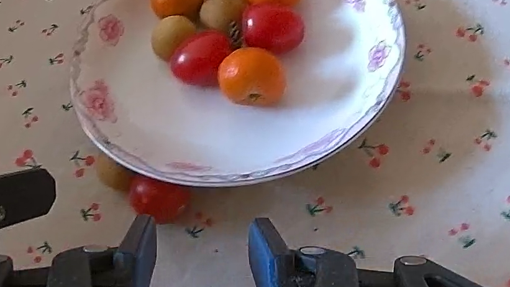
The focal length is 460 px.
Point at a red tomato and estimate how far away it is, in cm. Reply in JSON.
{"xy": [160, 197], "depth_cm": 21.5}
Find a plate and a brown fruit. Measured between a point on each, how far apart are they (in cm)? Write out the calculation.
Plate: pixel (133, 136), depth ≈ 23.8 cm
Brown fruit: pixel (113, 172), depth ≈ 22.9 cm
Offset across the image ≈ 2.0 cm
Depth offset = 23.8 - 22.9 = 0.9 cm
Distance = √(offset across the image² + depth offset²) = √(2.0² + 0.9²) = 2.2 cm
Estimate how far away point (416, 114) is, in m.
0.229
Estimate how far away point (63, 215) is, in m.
0.242
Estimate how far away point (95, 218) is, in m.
0.238
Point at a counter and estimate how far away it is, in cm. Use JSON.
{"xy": [506, 74], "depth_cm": 22.8}
